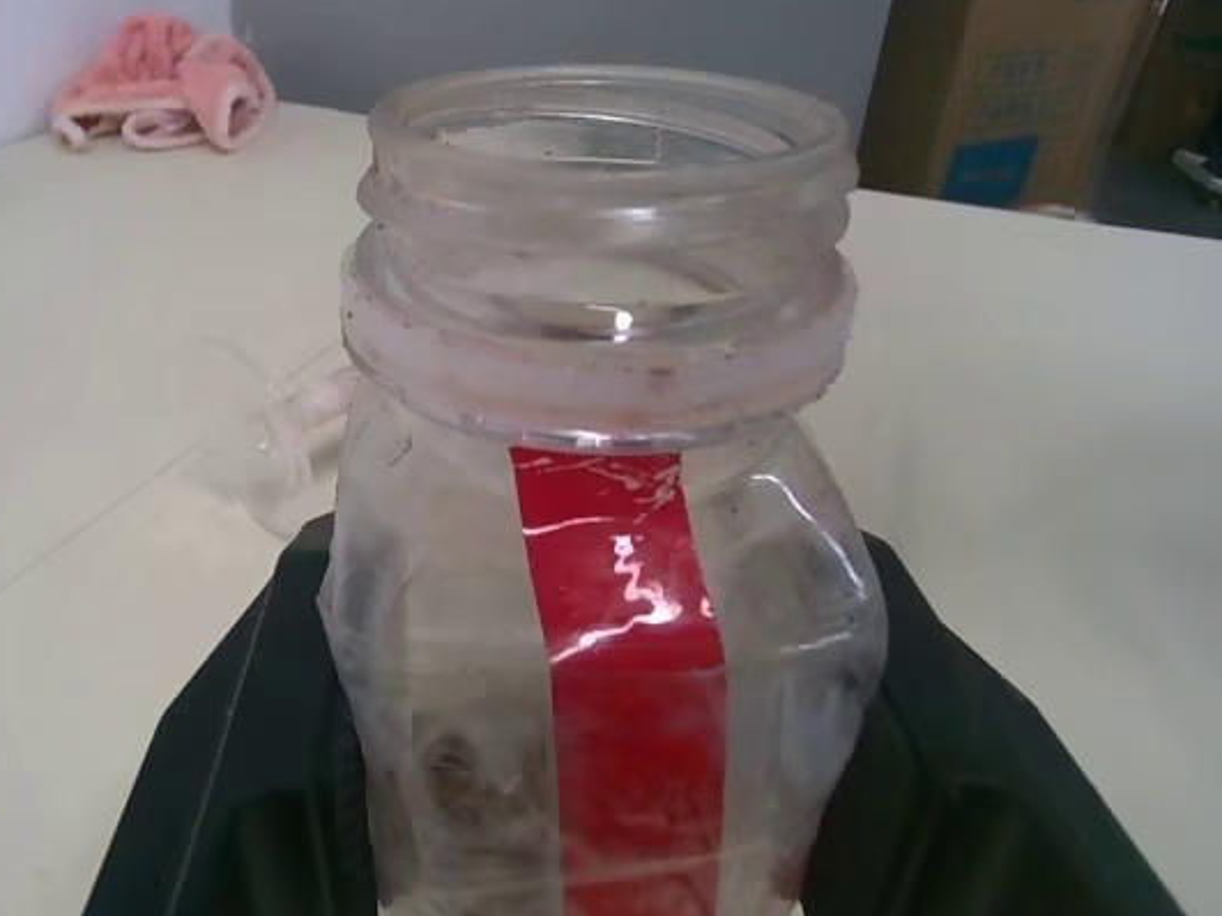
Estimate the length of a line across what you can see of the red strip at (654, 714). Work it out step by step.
Physical size: about 1.1 cm
Edge pixels: (554, 726), (726, 707)
Apparent size = sqrt((726 - 554)^2 + (726 - 707)^2) = 173 px
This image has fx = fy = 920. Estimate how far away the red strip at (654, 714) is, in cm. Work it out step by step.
Depth = focal length * physical size / apparent size = 920 * 1.1 / 173 = 5.8 cm
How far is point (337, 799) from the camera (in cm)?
6.1
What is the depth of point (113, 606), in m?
0.27
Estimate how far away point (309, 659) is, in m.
0.07
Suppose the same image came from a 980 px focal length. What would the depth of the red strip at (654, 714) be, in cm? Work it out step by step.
Depth = focal length * physical size / apparent size = 980 * 1.1 / 173 = 6.2 cm
